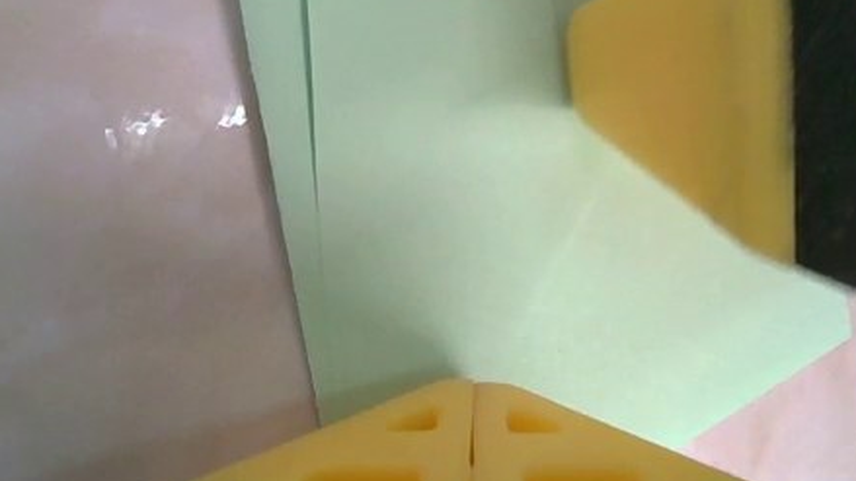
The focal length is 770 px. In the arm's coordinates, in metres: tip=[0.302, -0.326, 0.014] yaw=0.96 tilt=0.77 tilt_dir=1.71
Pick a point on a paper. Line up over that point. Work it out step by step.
Paper: at (441, 55)
Spot straight below the gripper: (456, 413)
Offset right in the image ≈ -0.004 m
Offset up in the image ≈ 0.045 m
Image right, in the arm's axes = (cos(yaw), sin(yaw)) = (cos(0.96), sin(0.96)) = (0.574, 0.819)
Image up, in the arm's axes = (-sin(yaw), cos(yaw)) = (-0.819, 0.574)
Move = offset right × image right + offset up × image up = -0.004 × (0.574, 0.819) + 0.045 × (-0.819, 0.574) = (-0.039, 0.023) m
New position = tip + move = (0.302, -0.326) + (-0.039, 0.023) = (0.263, -0.303) m
Distance to move = √((-0.039)² + 0.023²) = 0.045 m
Already lined up (within 0.02 m)? 0.045 ≥ 0.02, so no
